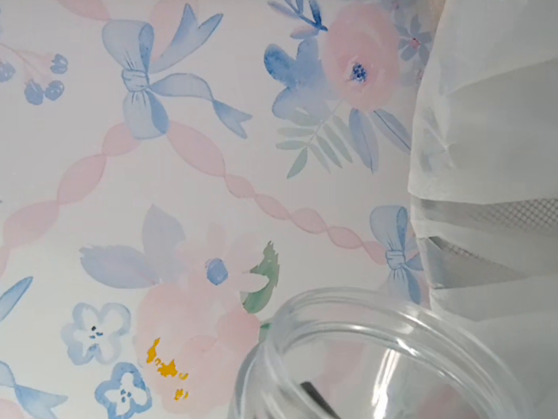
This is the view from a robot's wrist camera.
(1) Compute the depth of the surface at <441, 275> in camera coordinates.
Solution: 275 millimetres
(2) Depth check: is the surface at <468, 233> in front of the surface at <263, 34> from the camera's point of view?
Solution: yes
(3) Give me the range from the camera to the surface at <140, 231>.
Solution: 660 millimetres
(4) what is distance of the surface at <271, 301> to the camera
Solution: 687 millimetres
(5) I'd like the distance from the camera to the surface at <45, 9>.
Solution: 671 millimetres
(6) Estimate, in the real 3D scene, the distance from the surface at <271, 301> to the surface at <138, 257>.
Solution: 171 millimetres
